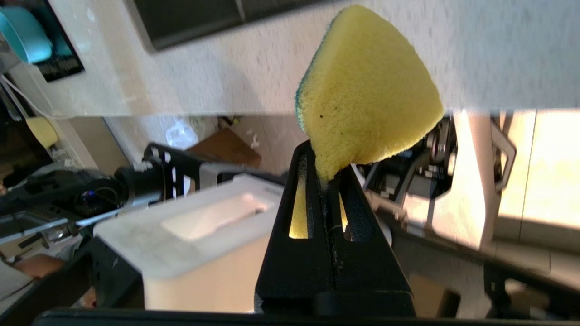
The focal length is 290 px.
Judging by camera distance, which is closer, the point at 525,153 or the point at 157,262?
the point at 157,262

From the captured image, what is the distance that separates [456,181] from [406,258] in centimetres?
68.0

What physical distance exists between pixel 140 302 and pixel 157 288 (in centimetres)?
2.3

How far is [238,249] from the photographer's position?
288mm

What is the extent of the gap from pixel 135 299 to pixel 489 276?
0.331 metres

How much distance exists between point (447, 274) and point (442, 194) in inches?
28.85

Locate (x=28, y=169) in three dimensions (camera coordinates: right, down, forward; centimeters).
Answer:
(-108.5, 2.6, 119.8)

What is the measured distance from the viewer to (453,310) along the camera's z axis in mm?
325

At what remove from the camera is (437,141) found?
987 mm

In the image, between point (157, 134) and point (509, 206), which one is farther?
point (157, 134)

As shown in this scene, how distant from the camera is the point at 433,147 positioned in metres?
0.978

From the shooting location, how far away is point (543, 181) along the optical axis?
98.6cm

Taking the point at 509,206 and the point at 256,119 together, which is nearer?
the point at 509,206

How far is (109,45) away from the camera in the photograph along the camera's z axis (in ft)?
1.682

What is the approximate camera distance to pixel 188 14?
1.241 feet

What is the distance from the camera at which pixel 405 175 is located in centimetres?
89.9

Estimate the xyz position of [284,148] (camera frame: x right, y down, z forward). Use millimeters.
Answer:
(-37, -88, 1732)

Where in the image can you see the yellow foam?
(366, 95)
